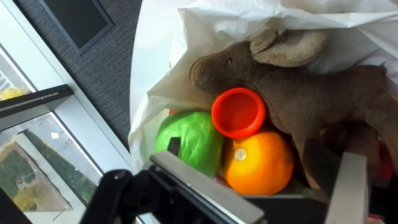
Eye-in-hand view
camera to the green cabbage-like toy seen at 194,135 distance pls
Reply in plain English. Approximately 8.7 in.
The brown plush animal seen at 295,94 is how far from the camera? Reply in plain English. Roughly 8.0 in.
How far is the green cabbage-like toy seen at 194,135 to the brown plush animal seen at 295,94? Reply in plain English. Close to 3.9 in.
